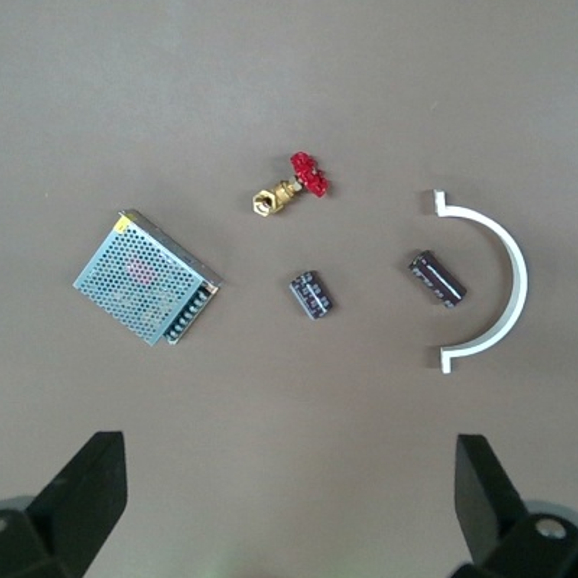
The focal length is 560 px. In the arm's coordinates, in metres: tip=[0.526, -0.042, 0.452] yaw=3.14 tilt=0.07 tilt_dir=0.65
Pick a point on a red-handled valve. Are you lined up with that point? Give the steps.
Red-handled valve: at (292, 187)
Going straight down, the gripper lands at: (339, 254)
Gap right in the picture ≈ -0.046 m
Gap up in the picture ≈ 0.076 m
Picture right, in the arm's axes = (cos(yaw), sin(yaw)) = (cos(3.14), sin(3.14)) = (-1.000, 0.002)
Picture up, in the arm's axes = (-sin(yaw), cos(yaw)) = (-0.002, -1.000)
Move = gap right * picture right + gap up * picture up = -0.046 * (-1.000, 0.002) + 0.076 * (-0.002, -1.000) = (0.046, -0.076) m
Goal = tip + move = (0.526, -0.042) + (0.046, -0.076) = (0.572, -0.118) m
Distance to move = sqrt(0.046^2 + (-0.076)^2) = 0.089 m
Lined up (within 0.02 m)? 0.089 >= 0.02, so no
